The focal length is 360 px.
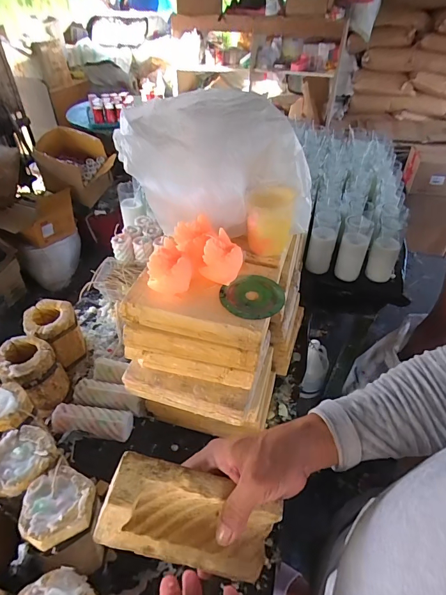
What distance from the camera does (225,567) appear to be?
0.326 meters

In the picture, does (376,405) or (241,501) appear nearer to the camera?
(241,501)

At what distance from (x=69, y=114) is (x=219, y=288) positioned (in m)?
2.304

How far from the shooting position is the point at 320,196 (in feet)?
3.553

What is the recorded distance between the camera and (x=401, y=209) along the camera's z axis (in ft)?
3.413

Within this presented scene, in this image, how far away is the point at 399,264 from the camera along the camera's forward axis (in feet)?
3.344

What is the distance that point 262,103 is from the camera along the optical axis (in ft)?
1.744

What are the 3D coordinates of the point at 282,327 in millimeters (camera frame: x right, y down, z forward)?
(112, 57, 668)

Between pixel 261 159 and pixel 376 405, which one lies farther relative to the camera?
pixel 261 159

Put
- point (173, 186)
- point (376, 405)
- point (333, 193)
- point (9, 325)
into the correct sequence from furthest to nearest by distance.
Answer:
point (9, 325)
point (333, 193)
point (173, 186)
point (376, 405)

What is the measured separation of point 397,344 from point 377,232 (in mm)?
374

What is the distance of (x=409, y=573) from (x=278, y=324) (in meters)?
0.443

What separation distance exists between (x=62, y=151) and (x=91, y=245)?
1.751ft

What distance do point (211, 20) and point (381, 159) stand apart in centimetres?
148.5

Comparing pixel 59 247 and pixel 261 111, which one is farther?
pixel 59 247

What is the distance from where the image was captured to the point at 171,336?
1.700ft

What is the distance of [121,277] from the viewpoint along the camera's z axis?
2.953 feet

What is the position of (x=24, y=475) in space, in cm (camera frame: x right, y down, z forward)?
(-26.1, 23.4, 47.0)

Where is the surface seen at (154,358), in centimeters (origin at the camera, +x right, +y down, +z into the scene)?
(-10.6, 9.5, 55.5)

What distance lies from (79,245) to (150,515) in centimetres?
195.6

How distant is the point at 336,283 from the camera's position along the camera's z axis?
1.022 meters

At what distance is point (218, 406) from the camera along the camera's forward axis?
0.544m

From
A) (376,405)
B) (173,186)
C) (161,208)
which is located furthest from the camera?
(161,208)
